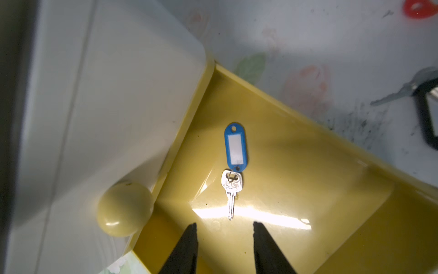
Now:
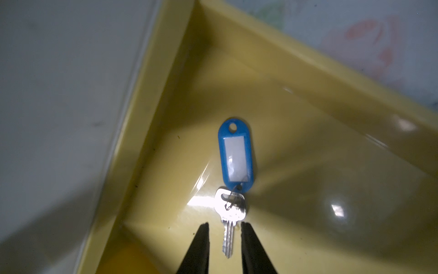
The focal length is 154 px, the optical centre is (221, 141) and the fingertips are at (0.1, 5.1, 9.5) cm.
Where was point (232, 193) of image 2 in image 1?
[233, 172]
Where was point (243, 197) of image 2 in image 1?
[240, 175]
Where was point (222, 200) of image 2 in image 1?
[226, 178]
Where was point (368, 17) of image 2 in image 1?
[311, 64]
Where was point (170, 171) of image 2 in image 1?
[191, 159]
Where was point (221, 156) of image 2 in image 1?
[226, 147]
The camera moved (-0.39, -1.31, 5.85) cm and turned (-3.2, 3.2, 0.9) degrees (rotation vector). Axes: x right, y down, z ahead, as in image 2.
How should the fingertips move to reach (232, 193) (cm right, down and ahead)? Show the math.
Match in image 1: (233, 172)
Lens distortion: small
Corrected for the turn = (233, 172) rotated by (3.2, -3.2, -0.9) degrees = (225, 163)
Shift in y = 163 - 193 = -30 px
Pixels from centre = 163 - 141 = 22 px
Depth = (focal length * move down - pixels from centre * move ahead) / shift = (154 * (-1.31) - 22 * 5.85) / (-30) = (-201.74 - 128.7) / (-30) = -330.44 / (-30) = 11.0 cm
Right of the camera ~ 0.8 cm
Down from the camera ~ 3.4 cm
Offset = (right, down, depth) - fingertips = (0.8, 3.4, 11.0) - (0.1, 5.1, 9.5) = (0.7, -1.7, 1.5) cm
Between the fingers? no
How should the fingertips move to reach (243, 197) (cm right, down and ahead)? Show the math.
Match in image 1: (240, 175)
Lens distortion: small
Corrected for the turn = (240, 175) rotated by (3.2, -3.2, -0.9) degrees = (232, 166)
Shift in y = 166 - 197 = -31 px
Pixels from centre = 166 - 141 = 25 px
Depth = (focal length * move down - pixels from centre * move ahead) / shift = (154 * (-1.31) - 25 * 5.85) / (-31) = (-201.74 - 146.25) / (-31) = -347.99 / (-31) = 11.2 cm
Right of the camera ~ 1.6 cm
Down from the camera ~ 3.8 cm
Offset = (right, down, depth) - fingertips = (1.6, 3.8, 11.2) - (0.1, 5.1, 9.5) = (1.5, -1.3, 1.7) cm
Between the fingers? no
